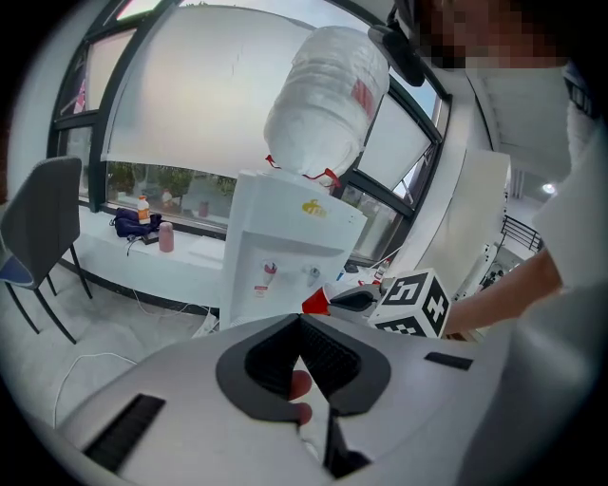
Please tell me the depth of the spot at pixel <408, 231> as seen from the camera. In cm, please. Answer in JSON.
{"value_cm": 122.2}

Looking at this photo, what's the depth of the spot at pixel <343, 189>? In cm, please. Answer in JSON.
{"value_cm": 87.0}

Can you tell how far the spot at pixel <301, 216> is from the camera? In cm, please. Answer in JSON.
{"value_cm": 25.9}

